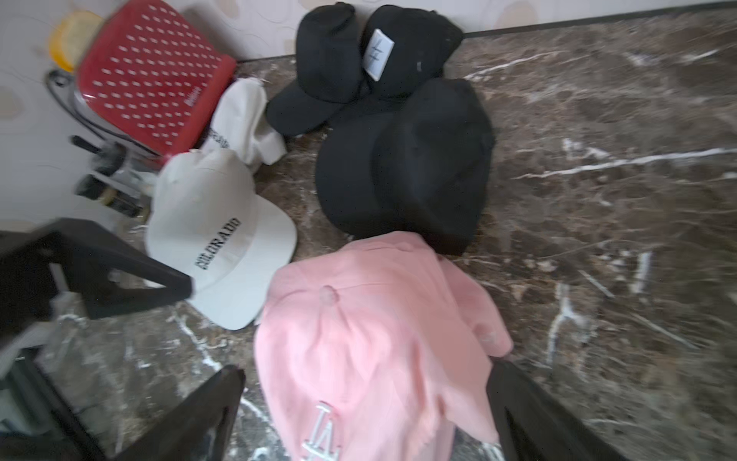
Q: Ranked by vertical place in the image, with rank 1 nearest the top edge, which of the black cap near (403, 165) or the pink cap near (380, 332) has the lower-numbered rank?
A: The black cap.
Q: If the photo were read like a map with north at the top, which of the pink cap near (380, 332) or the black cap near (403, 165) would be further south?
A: The pink cap.
